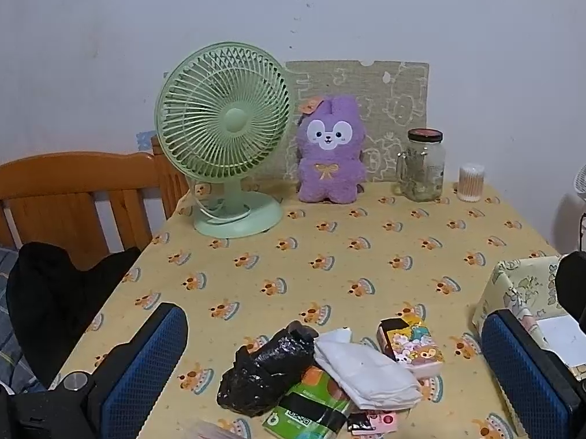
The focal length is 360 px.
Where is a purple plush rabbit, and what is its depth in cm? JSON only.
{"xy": [329, 136], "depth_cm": 69.7}
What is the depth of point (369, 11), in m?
0.674
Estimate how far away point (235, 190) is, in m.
0.636
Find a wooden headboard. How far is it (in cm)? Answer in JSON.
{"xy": [47, 193], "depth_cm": 76.5}
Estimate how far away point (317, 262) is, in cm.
52.6
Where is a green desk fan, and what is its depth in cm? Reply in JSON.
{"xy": [224, 104], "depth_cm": 47.5}
